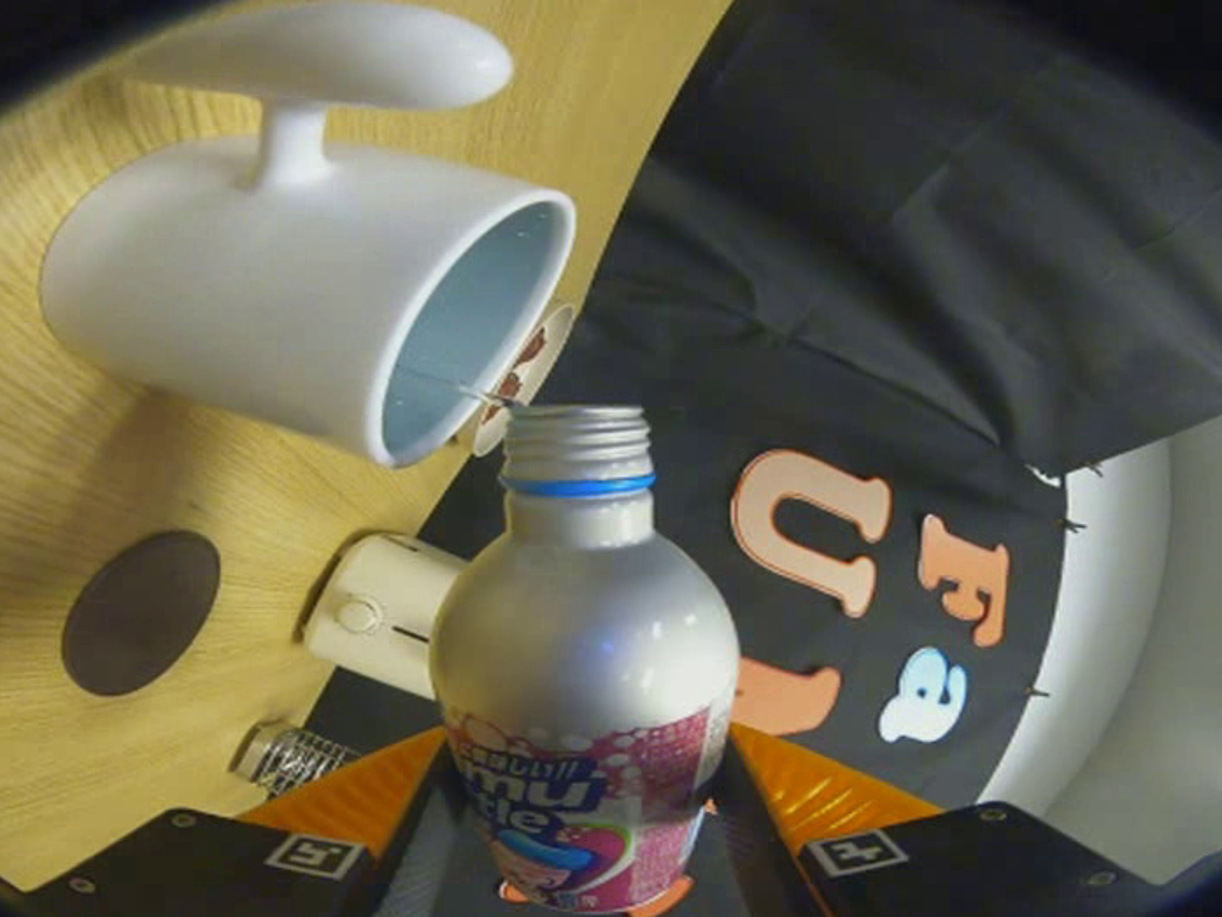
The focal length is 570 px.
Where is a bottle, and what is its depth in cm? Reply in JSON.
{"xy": [584, 630], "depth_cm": 9.4}
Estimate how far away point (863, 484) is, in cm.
93.0
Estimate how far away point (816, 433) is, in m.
0.940
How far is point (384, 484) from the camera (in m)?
0.457
